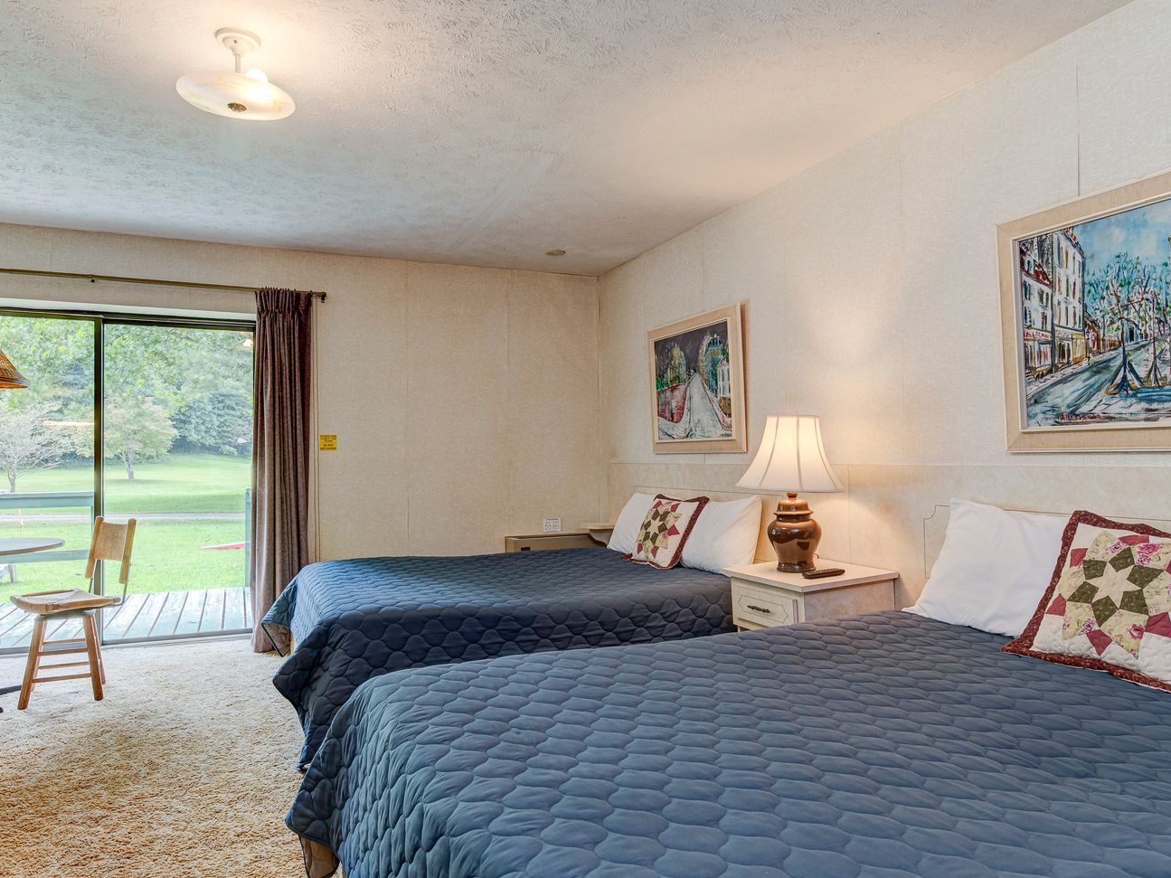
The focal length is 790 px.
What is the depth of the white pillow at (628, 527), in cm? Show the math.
Edges: (641, 493), (618, 552)
Real span: about 37.9 cm
Apparent span = sqrt((641 - 618)^2 + (552 - 493)^2) = 63 px
Depth = focal length * real span / apparent span = 790 * 37.9 / 63 = 475.3 cm
